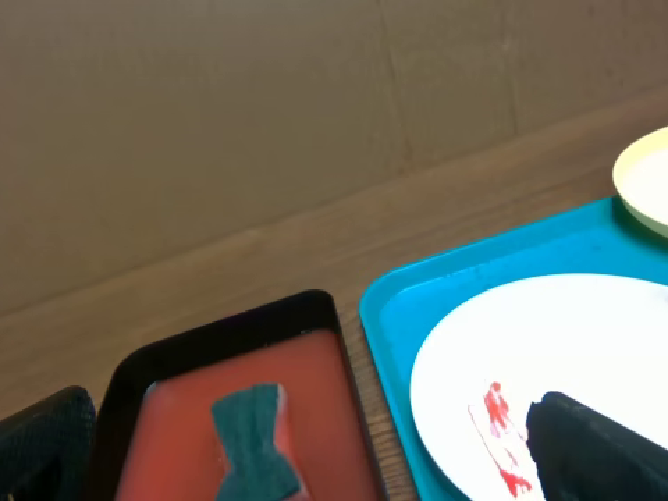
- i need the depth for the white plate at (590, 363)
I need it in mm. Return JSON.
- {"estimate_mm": 278}
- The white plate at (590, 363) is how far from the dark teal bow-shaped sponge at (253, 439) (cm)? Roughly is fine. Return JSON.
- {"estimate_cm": 21}
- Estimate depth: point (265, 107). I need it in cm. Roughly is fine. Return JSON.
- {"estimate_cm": 57}
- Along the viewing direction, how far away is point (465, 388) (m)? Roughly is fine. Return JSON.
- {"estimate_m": 0.29}
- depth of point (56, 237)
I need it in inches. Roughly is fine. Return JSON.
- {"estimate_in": 24}
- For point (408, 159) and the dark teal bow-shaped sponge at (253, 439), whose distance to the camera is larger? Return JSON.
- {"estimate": "point (408, 159)"}
